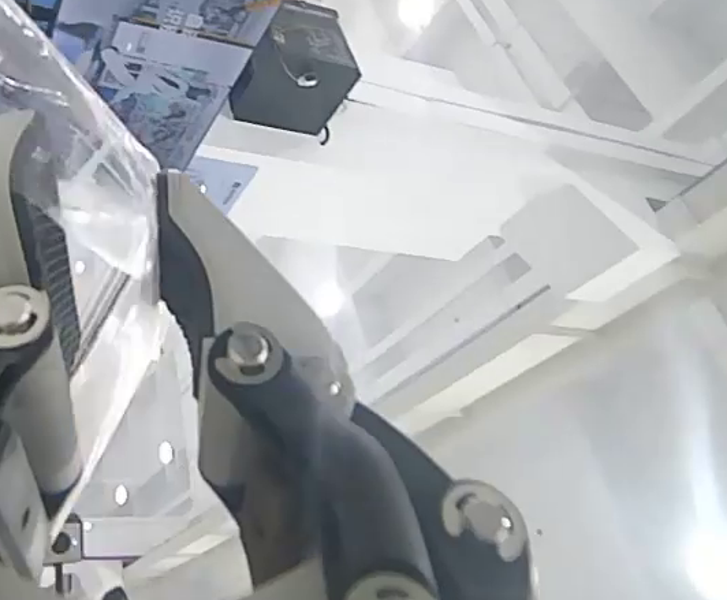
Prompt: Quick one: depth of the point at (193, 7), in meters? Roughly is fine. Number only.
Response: 2.19

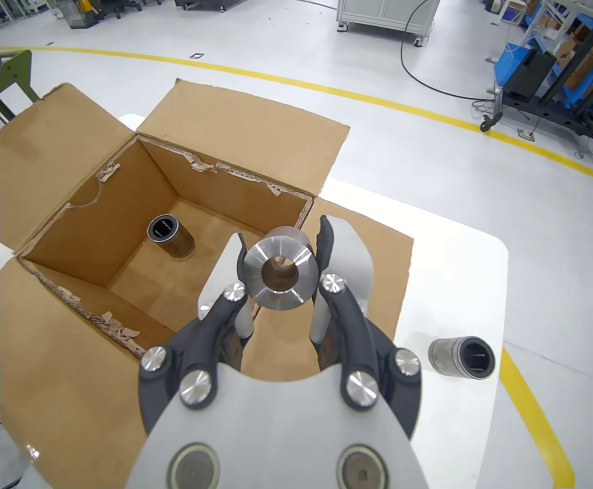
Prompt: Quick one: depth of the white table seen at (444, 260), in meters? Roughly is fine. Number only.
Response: 0.38

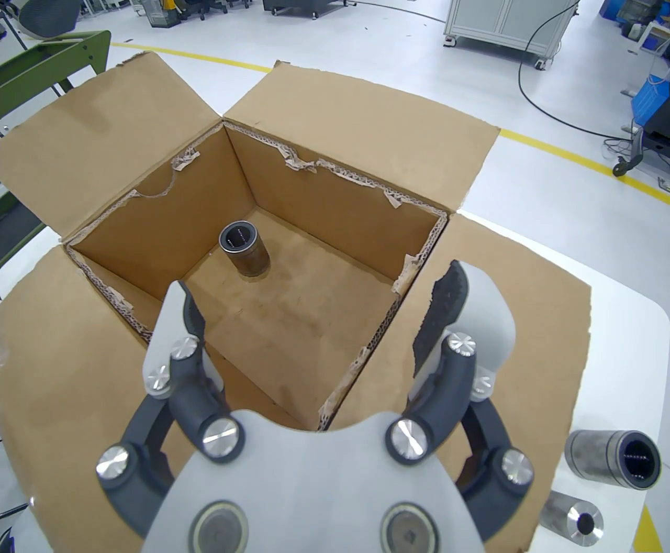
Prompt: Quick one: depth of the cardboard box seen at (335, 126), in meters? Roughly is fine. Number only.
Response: 0.27

